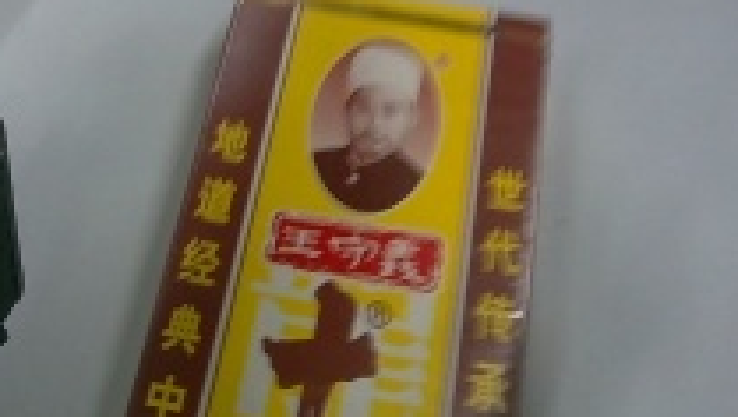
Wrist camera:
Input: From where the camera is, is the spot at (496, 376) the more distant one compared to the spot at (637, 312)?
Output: No
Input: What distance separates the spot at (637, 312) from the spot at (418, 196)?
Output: 5.3 centimetres
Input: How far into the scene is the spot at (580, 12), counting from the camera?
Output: 17.2 centimetres
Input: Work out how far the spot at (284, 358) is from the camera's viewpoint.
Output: 12.1 centimetres
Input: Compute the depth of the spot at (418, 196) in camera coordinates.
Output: 13.0 centimetres
